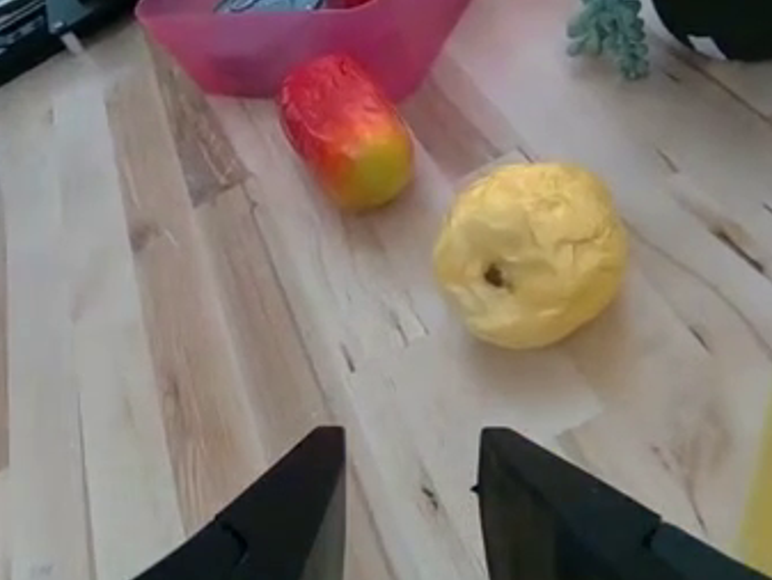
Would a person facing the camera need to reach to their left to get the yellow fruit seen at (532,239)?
yes
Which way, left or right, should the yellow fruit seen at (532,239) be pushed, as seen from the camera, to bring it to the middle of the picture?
left
